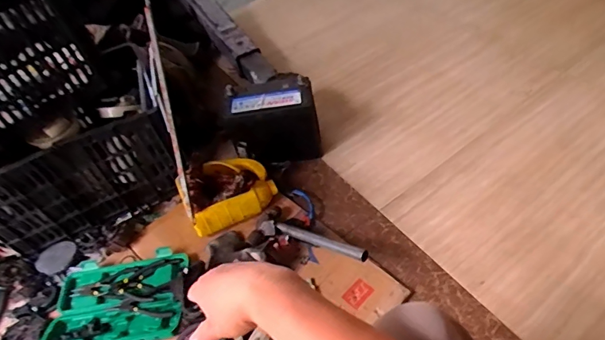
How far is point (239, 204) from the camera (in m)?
1.044
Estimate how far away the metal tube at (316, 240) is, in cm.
96.2
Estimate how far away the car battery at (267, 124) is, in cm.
120.5
